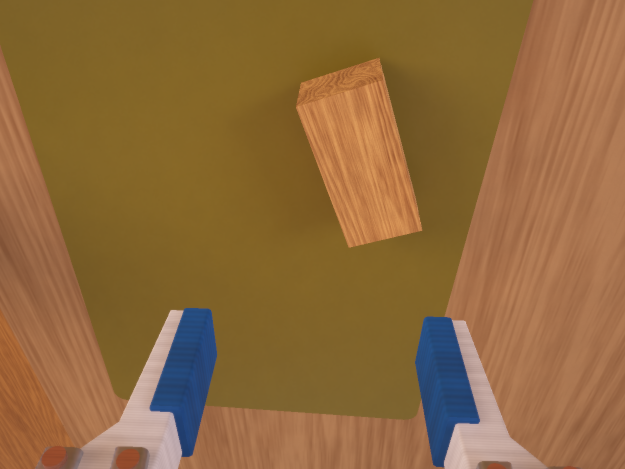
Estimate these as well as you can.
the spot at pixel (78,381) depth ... 42 centimeters
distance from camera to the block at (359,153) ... 24 centimeters
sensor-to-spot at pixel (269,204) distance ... 30 centimeters
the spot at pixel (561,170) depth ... 28 centimeters
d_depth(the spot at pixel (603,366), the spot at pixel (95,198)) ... 7 centimeters
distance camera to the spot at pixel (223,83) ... 26 centimeters
